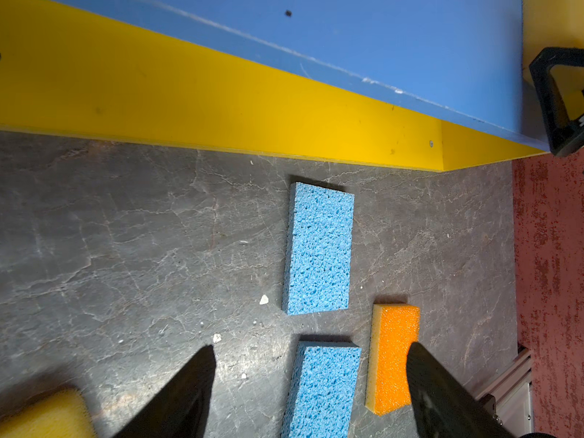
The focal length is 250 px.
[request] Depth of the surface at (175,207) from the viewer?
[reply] roughly 20.3 centimeters
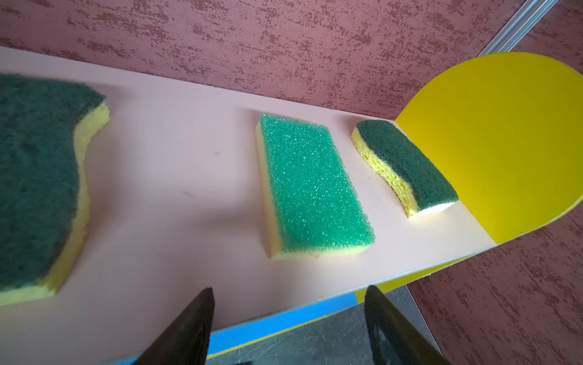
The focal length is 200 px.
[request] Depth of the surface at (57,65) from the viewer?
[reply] roughly 15.7 centimeters
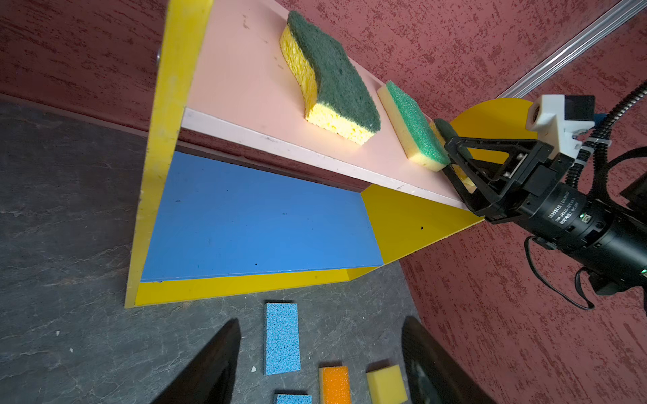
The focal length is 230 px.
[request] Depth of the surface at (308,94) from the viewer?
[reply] roughly 17.3 centimeters
